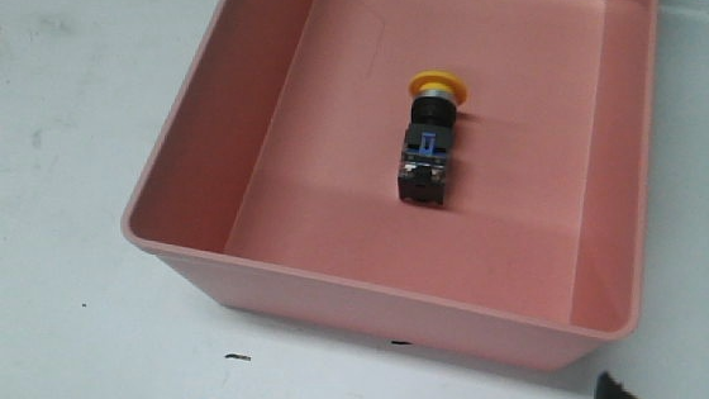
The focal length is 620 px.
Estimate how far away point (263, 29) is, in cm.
39.7
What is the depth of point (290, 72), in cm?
44.5
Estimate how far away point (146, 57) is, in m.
0.458
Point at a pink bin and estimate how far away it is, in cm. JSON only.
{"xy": [266, 199], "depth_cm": 40.5}
